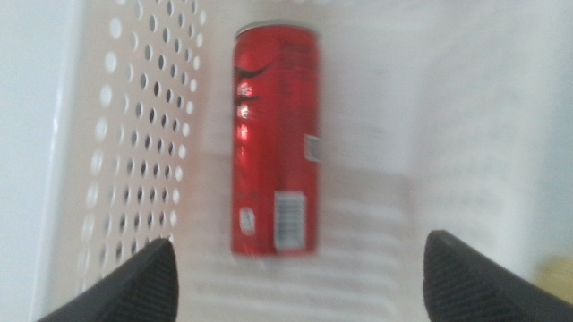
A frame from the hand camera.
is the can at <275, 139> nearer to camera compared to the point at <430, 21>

yep

